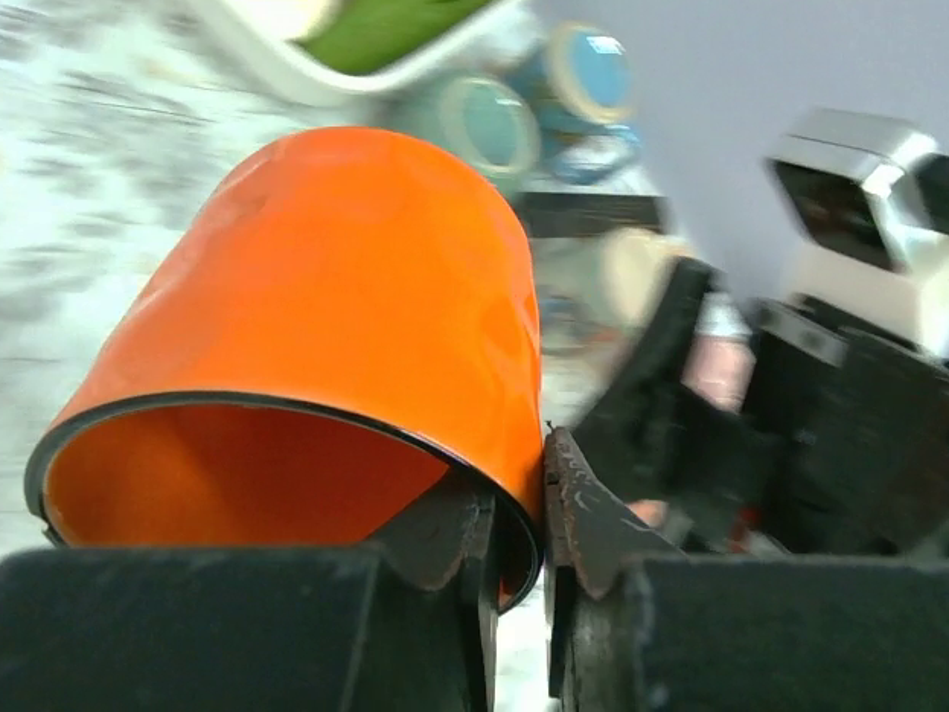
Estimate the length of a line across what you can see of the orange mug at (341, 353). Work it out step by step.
Actual size ≈ 7.1 cm
Edges: (121, 322), (539, 382)
Apparent size = √((539 - 121)² + (382 - 322)²) = 422 px
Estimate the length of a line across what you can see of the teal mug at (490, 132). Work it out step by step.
Actual size ≈ 10.0 cm
Edges: (417, 88), (538, 161)
Apparent size = √((538 - 417)² + (161 - 88)²) = 141 px
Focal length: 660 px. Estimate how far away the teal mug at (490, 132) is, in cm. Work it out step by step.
Depth = focal length · actual size / apparent size = 660 · 10.0 / 141 = 46.8 cm
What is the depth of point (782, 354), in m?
0.23
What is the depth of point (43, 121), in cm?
37.0
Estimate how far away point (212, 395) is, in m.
0.09
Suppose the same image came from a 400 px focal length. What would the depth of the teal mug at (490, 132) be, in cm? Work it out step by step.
Depth = focal length · actual size / apparent size = 400 · 10.0 / 141 = 28.4 cm
